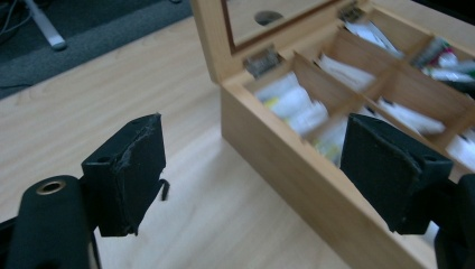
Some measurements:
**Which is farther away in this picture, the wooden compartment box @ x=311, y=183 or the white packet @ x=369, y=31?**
white packet

